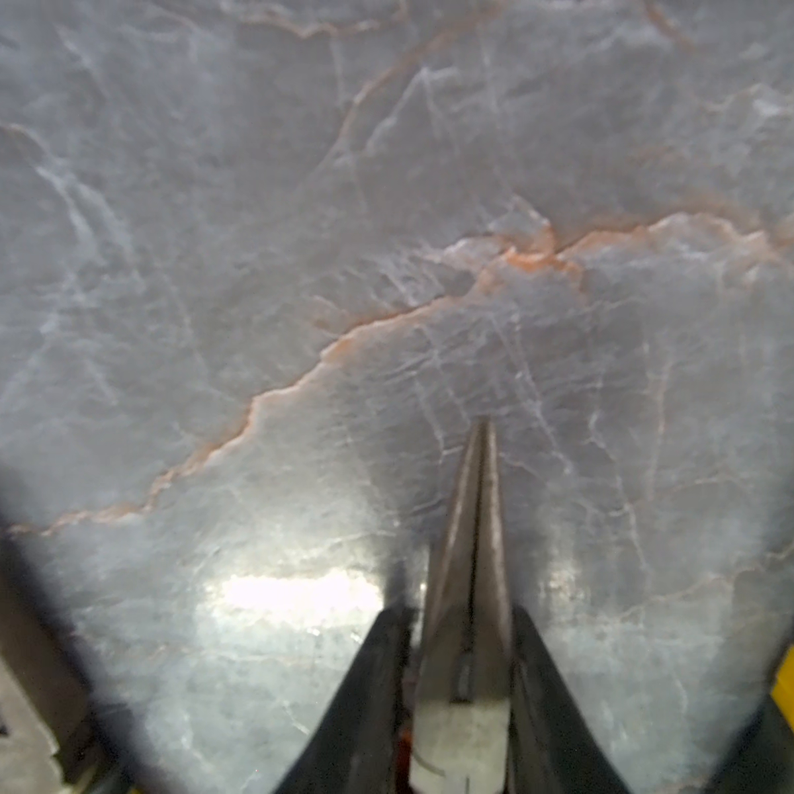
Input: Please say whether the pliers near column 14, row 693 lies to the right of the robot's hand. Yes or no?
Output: no
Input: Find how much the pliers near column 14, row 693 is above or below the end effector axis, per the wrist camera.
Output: 0.006 metres down
